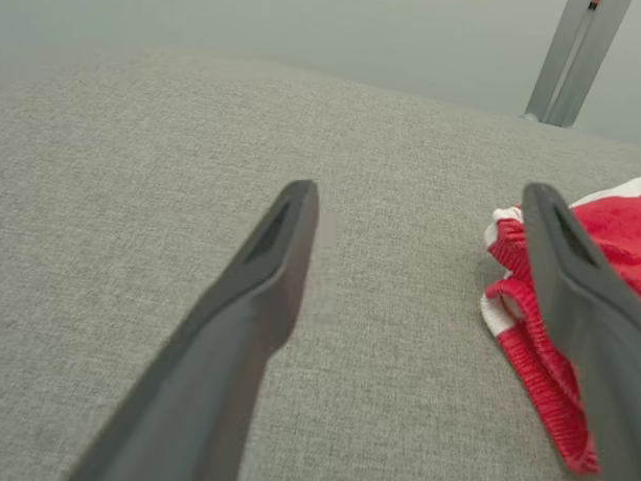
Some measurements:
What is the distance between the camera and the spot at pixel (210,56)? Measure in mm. Roughly 453 mm.
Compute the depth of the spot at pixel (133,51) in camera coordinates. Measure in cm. Around 44.5 cm.
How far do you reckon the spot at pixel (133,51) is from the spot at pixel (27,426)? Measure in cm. I'd say 33.7 cm.
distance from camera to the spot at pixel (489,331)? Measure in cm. Roughly 24.0 cm.
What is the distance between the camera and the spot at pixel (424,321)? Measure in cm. I'd say 24.2 cm.
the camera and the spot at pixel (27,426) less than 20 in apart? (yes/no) Yes
